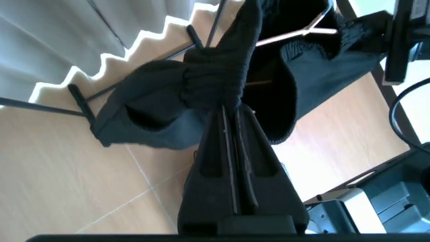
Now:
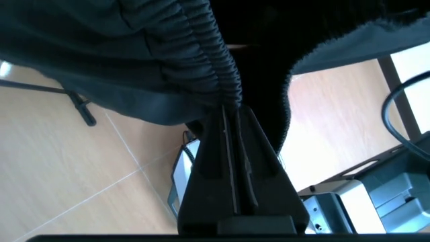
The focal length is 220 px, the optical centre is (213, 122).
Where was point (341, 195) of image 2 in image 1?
[345, 202]
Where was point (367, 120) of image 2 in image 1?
[370, 139]
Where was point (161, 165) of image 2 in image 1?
[172, 184]
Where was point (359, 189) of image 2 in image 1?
[361, 196]
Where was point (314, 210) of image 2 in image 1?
[322, 216]
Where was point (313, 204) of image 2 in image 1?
[320, 211]
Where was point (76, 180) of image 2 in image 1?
[89, 200]
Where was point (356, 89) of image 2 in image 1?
[357, 109]
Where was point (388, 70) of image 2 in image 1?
[386, 91]
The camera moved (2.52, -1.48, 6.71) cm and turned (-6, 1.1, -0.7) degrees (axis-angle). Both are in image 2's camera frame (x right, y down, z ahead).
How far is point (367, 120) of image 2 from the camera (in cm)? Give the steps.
Same point in image 1: (370, 139)
Lens distortion: small
Without the rotation = (370, 139) rotated by (6, -1.1, 0.7) degrees = (363, 118)
Parallax in x = 363 - 367 = -4 px, too small to triangulate
Depth ≈ 141.9 cm
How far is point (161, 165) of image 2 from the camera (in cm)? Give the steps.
Same point in image 1: (172, 184)
Lens distortion: small
Without the rotation = (172, 184) rotated by (6, -1.1, 0.7) degrees = (168, 159)
Parallax in x = 168 - 161 = 7 px, too small to triangulate
Depth ≈ 127.5 cm
